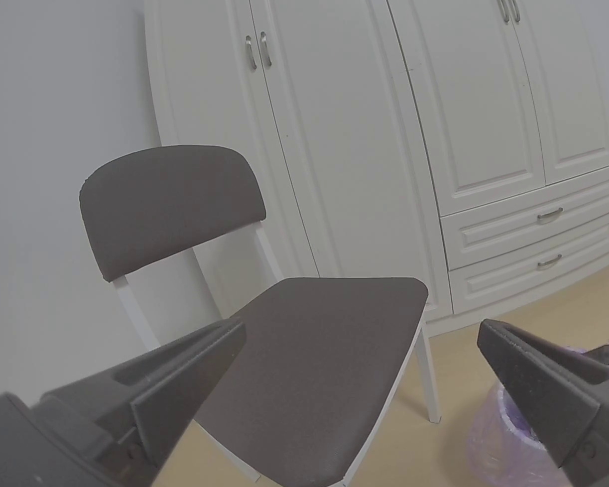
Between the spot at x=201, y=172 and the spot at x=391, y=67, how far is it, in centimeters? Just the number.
55.9

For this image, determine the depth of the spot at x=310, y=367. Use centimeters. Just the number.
33.7

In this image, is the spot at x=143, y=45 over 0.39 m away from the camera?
Yes

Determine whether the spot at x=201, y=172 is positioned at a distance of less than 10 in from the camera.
No

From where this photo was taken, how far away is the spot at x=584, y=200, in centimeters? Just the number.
56.1

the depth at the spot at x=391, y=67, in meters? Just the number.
0.572

